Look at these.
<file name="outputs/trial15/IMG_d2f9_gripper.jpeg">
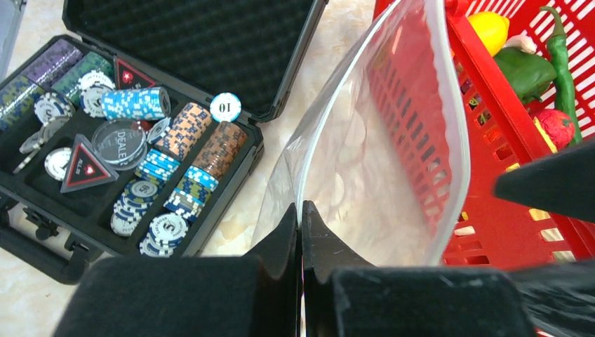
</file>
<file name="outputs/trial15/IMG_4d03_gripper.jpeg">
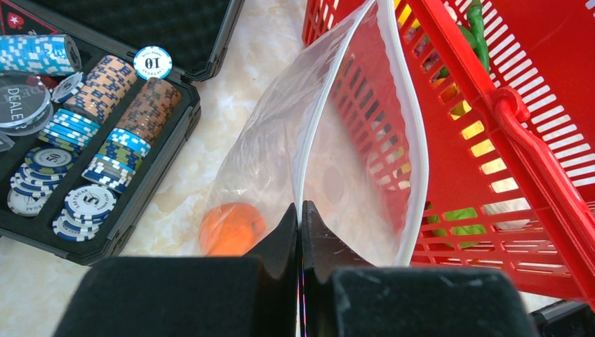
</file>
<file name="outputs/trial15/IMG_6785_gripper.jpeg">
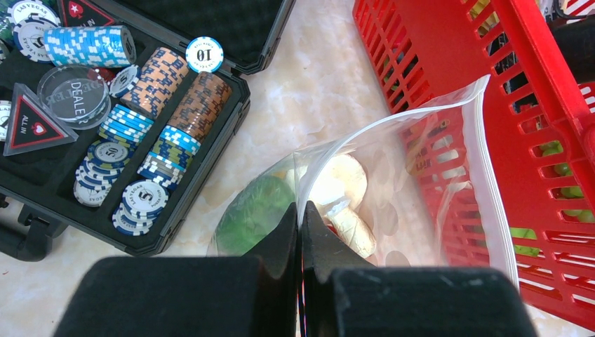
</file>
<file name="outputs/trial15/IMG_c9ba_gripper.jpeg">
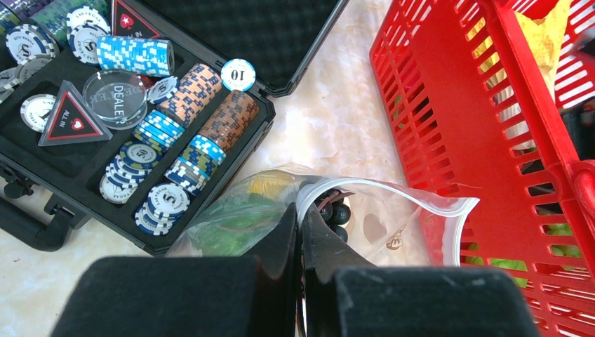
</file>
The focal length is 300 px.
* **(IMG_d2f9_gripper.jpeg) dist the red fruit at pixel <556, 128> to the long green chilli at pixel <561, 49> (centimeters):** 11.5
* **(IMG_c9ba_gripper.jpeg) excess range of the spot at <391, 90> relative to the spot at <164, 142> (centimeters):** 11.1
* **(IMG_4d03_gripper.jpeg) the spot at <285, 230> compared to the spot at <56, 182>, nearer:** spot at <285, 230>
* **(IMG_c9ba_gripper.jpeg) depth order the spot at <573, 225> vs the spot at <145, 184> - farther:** spot at <145, 184>
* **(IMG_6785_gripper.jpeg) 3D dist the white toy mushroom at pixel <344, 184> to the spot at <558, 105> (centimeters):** 14.4
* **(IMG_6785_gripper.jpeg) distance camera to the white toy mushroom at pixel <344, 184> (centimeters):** 24.4
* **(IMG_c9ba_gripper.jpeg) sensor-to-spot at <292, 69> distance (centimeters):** 36.0
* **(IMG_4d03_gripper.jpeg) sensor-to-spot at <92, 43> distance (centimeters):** 32.9
